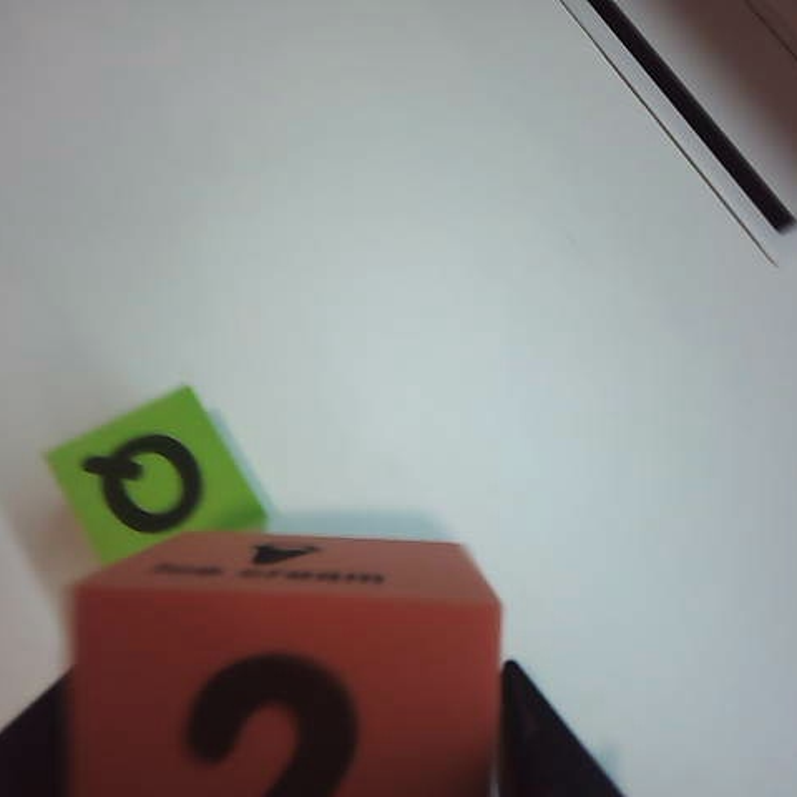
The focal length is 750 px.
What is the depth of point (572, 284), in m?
0.344
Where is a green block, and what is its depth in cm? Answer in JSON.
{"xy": [155, 474], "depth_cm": 23.5}
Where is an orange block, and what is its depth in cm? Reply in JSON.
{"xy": [254, 664], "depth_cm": 8.7}
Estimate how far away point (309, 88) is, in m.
0.357
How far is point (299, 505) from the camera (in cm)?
29.1
